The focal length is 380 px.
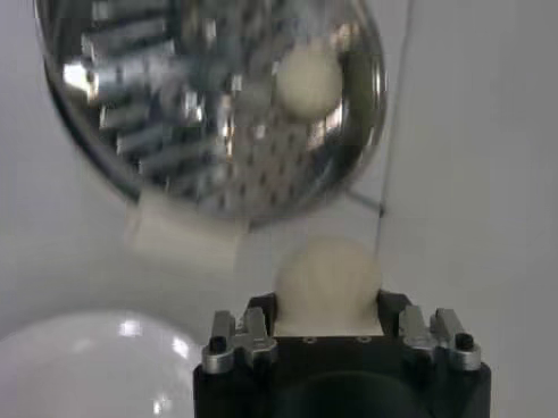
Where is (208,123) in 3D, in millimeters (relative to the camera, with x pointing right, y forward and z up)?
(-67, 370, 83)

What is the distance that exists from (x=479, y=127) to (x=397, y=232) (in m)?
0.19

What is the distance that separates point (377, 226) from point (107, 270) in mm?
402

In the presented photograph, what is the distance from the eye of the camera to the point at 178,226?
11.51 inches

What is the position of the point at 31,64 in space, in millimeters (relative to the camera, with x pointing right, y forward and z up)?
(-278, 447, 163)

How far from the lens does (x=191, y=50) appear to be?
1.219 feet

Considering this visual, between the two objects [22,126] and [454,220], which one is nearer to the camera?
[22,126]

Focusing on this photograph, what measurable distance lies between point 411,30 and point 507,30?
0.23 m

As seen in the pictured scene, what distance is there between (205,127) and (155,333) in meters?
0.24

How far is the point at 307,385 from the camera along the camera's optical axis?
133mm

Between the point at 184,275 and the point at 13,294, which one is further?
the point at 184,275

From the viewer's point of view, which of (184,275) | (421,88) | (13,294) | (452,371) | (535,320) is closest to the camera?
(452,371)

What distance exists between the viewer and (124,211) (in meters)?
0.47

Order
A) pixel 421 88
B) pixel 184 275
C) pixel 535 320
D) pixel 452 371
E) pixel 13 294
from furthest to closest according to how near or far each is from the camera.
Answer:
pixel 421 88 → pixel 184 275 → pixel 13 294 → pixel 535 320 → pixel 452 371

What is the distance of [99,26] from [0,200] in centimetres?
21.8

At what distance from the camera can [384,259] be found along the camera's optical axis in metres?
0.59

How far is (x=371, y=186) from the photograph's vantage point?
622 millimetres

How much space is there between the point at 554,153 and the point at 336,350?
0.40 m

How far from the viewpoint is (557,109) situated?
0.41 metres

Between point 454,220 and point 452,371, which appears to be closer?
point 452,371

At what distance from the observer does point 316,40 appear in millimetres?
428

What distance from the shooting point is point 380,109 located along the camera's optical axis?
1.249 ft

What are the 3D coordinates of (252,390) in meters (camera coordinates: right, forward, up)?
(-0.009, 0.137, -0.067)
